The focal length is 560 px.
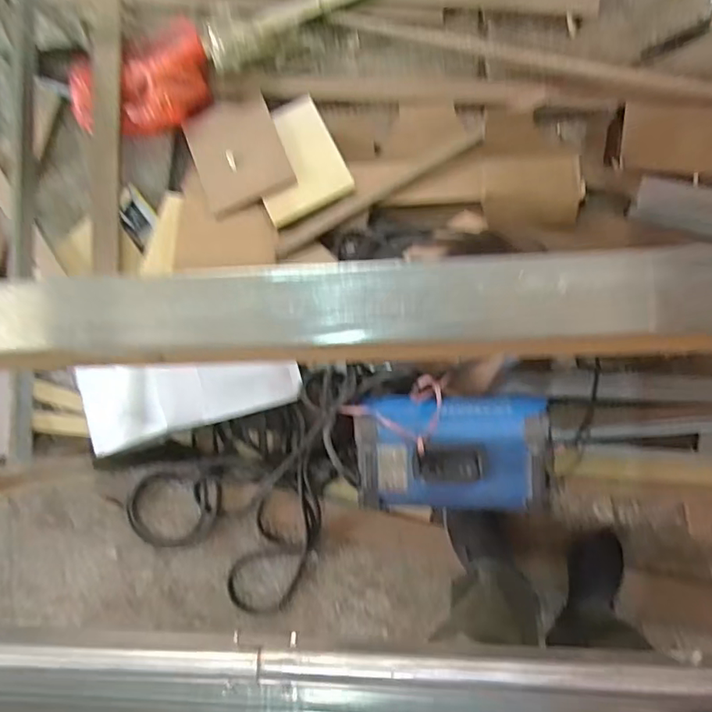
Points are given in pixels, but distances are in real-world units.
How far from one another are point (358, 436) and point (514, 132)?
2.271 ft

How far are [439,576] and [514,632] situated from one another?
0.296 m

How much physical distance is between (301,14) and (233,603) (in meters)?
1.326

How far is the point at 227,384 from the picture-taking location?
119.1 cm

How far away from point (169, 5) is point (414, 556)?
135.9 centimetres

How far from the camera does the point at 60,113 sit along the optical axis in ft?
4.387

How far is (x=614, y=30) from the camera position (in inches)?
46.04

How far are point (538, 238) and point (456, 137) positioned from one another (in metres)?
0.271

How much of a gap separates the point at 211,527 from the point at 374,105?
1017 millimetres

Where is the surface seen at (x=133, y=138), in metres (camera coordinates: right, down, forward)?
(-0.506, -0.495, 1.284)

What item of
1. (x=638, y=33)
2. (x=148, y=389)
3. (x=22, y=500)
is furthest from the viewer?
(x=22, y=500)

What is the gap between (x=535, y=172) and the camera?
1.147 meters

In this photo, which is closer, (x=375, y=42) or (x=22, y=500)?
(x=375, y=42)

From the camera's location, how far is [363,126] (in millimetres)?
1226

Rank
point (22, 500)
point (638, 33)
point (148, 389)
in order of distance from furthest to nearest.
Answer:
point (22, 500) > point (638, 33) > point (148, 389)

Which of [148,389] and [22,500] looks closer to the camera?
[148,389]

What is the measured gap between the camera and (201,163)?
4.142 ft

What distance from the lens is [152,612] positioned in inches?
52.05

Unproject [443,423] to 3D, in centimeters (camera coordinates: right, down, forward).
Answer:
(15.0, 11.5, 96.2)

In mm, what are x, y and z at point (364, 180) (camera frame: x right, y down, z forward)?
(17, -373, 1201)

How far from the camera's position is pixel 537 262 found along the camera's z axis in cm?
112.9

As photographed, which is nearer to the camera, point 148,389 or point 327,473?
point 148,389

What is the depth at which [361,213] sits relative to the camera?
1.187 m
